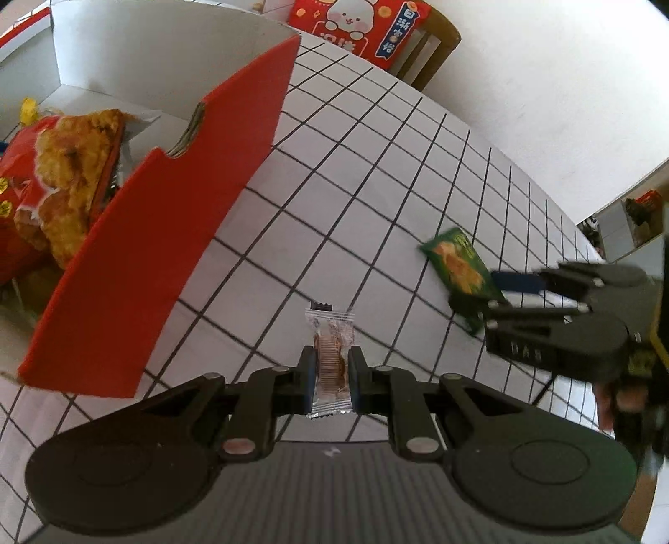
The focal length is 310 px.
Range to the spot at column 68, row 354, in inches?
2.8 inches.
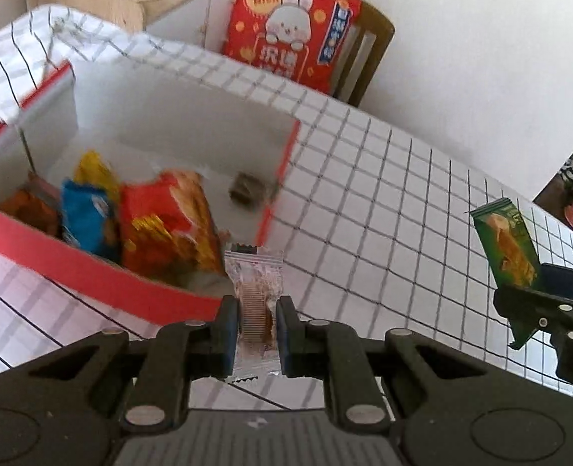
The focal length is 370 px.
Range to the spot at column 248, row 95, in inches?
21.1 inches.
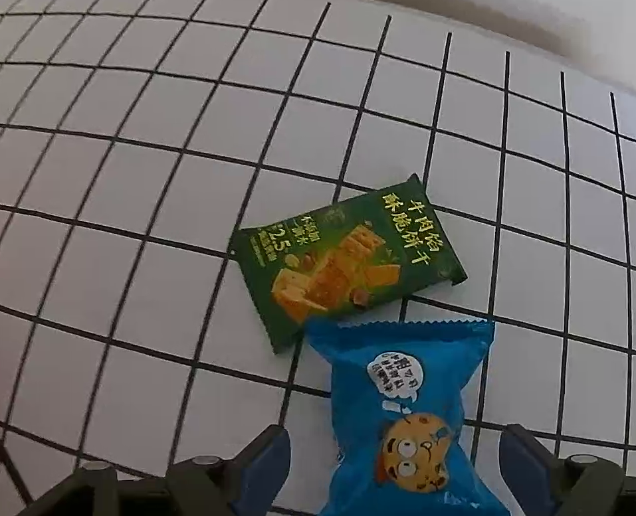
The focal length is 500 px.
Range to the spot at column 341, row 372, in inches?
6.3 inches.
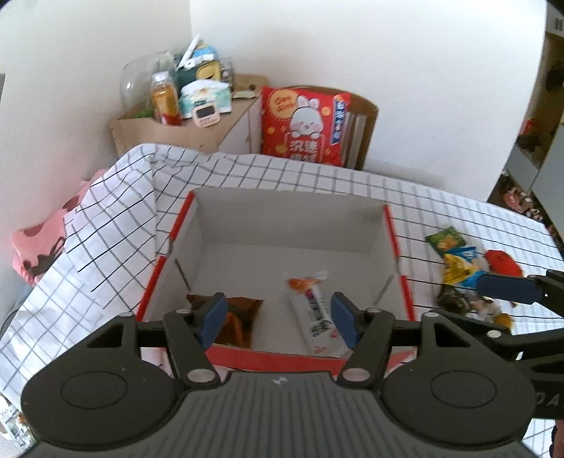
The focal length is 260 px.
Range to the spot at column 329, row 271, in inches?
15.2 inches.
